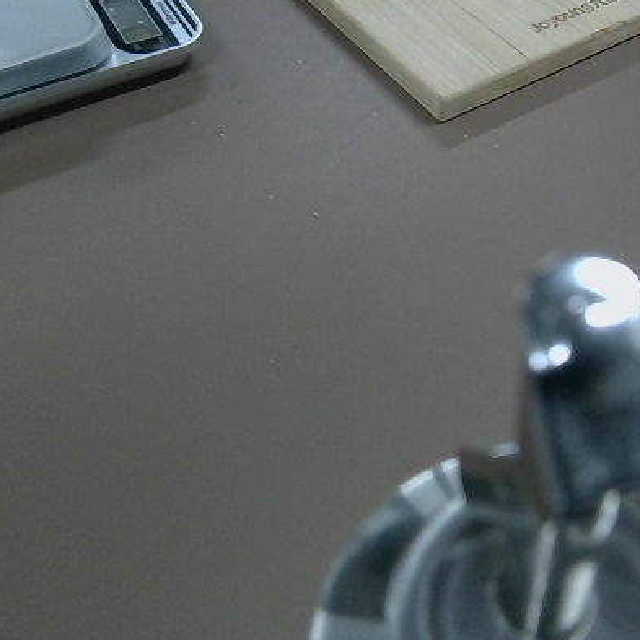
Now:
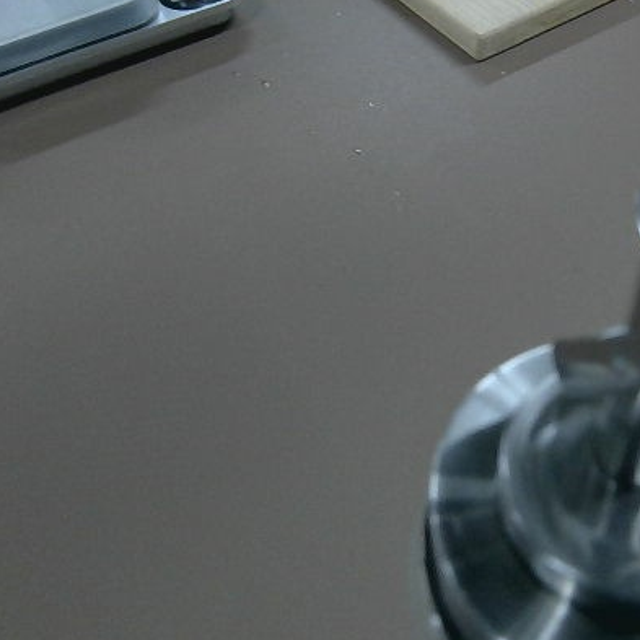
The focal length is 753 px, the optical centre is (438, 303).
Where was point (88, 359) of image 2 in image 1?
[24, 438]
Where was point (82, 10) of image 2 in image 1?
[29, 52]
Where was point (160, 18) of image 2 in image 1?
[112, 61]
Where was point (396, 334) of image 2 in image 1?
[348, 420]
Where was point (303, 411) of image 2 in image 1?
[250, 503]
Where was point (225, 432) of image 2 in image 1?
[167, 525]
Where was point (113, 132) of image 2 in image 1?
[58, 182]
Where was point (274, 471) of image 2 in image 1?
[217, 570]
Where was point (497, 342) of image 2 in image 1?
[451, 432]
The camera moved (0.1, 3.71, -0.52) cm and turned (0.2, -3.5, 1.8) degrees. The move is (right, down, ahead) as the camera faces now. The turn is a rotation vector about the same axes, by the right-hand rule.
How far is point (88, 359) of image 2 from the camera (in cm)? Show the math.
Match in image 1: (24, 438)
Lens distortion: small
Without the rotation = (24, 438) rotated by (-0.2, 3.5, -1.8) degrees = (86, 448)
Parallax in y = 448 - 359 = 89 px
Pixels from centre = 448 - 303 = 145 px
Depth = (focal length * move down - pixels from centre * move ahead) / parallax = (753 * 3.71 - 145 * (-0.52)) / 89 = (2793.63 - (-75.4)) / 89 = 2869.03 / 89 = 32.2 cm
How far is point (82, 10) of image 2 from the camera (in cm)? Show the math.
Match in image 1: (29, 52)
Lens distortion: small
Without the rotation = (29, 52) rotated by (-0.2, 3.5, -1.8) degrees = (80, 74)
Parallax in y = 74 - 10 = 64 px
Pixels from centre = 74 - 303 = -229 px
Depth = (focal length * move down - pixels from centre * move ahead) / parallax = (753 * 3.71 - (-229) * (-0.52)) / 64 = (2793.63 - 119.08) / 64 = 2674.55 / 64 = 41.8 cm
